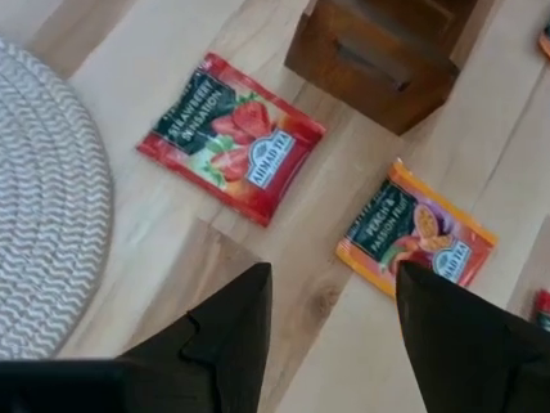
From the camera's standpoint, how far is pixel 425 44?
17.4 centimetres

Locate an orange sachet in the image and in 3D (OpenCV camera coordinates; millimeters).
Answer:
(418, 242), at (78, 20, 222)

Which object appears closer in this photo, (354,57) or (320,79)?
(354,57)

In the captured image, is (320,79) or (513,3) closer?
(320,79)

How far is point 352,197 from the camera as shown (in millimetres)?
225

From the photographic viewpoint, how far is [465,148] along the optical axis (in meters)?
0.242

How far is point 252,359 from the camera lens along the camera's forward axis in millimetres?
82

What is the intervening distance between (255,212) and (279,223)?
0.047ft

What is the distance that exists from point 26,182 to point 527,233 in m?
0.268

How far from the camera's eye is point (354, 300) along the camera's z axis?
215 mm

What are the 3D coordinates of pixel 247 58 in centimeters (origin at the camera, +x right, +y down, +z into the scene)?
(-1.5, -8.1, 23.0)

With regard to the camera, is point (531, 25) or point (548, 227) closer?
point (548, 227)

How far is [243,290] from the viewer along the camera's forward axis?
88 mm

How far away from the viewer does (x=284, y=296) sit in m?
0.210

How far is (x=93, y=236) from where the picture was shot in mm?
196

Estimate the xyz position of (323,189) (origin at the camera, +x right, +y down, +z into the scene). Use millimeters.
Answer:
(26, -9, 223)

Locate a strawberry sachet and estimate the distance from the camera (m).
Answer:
[229,137], 0.215 m

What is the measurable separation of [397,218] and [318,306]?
6.4 cm

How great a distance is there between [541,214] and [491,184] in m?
0.037
